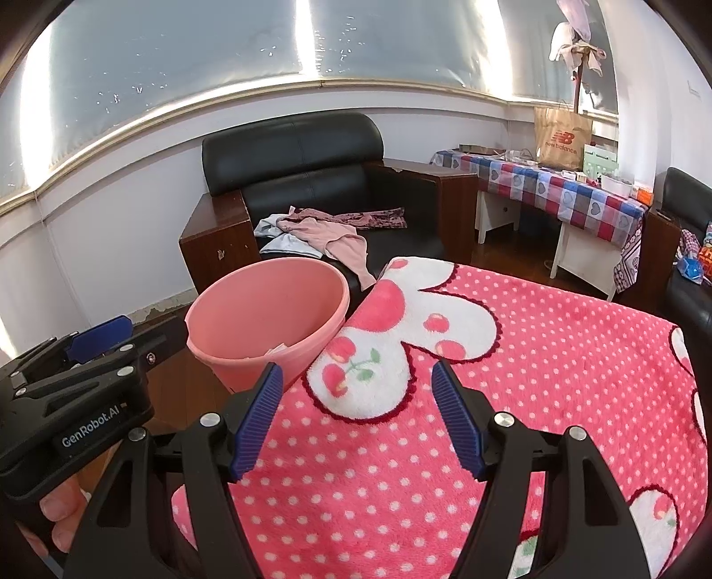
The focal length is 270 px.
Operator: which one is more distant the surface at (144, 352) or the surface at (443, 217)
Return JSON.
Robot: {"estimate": "surface at (443, 217)"}
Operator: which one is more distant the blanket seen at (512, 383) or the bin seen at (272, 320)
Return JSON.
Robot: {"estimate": "bin"}
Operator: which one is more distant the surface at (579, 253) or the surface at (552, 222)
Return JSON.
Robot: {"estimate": "surface at (552, 222)"}
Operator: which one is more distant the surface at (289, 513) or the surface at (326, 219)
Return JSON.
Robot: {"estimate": "surface at (326, 219)"}
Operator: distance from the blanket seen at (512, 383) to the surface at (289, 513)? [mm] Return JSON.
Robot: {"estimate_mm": 235}
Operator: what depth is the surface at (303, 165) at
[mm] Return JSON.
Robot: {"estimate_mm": 1055}
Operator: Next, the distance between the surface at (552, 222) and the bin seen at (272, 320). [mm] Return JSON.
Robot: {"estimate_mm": 1951}
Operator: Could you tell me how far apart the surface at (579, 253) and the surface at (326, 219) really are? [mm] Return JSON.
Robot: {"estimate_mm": 1203}
